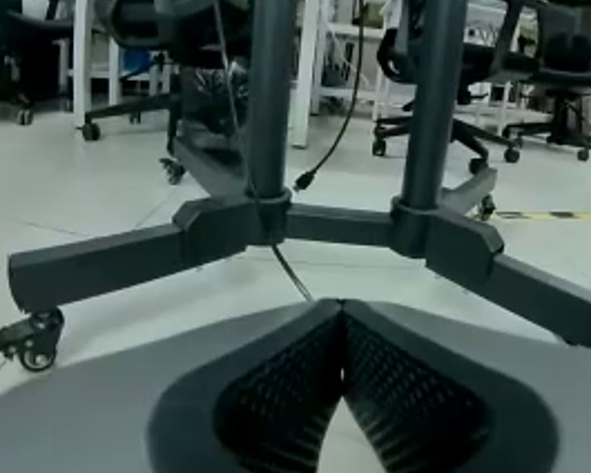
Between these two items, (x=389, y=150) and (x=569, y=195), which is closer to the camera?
(x=569, y=195)

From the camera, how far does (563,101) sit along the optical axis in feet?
5.018

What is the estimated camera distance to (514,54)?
959mm

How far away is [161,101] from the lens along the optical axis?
1.156 meters

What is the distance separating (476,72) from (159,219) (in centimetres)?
109.2

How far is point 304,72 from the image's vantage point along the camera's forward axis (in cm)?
109.3

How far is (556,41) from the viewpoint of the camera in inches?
60.50

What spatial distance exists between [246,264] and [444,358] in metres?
0.477

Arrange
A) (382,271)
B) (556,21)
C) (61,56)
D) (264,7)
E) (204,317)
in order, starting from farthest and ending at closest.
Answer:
(61,56)
(556,21)
(382,271)
(204,317)
(264,7)

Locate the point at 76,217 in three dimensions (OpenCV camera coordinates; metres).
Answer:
(-0.415, -0.017, 0.602)

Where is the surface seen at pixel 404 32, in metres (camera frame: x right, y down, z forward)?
(0.390, -0.720, 1.007)

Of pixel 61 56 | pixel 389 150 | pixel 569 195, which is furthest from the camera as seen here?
pixel 61 56

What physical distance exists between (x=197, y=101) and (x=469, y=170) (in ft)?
3.080

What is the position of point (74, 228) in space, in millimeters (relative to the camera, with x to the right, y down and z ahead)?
(-392, 4, 565)

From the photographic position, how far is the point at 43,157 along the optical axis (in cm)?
88.2

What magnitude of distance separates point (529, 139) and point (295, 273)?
2.294 m

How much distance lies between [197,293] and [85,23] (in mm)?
1212

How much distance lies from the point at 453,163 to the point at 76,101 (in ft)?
4.975

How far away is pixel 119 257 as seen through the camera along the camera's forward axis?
0.322 m

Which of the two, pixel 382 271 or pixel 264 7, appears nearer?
pixel 264 7

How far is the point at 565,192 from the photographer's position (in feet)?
3.052

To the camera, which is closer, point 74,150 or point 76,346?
point 76,346

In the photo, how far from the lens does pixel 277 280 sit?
506 mm
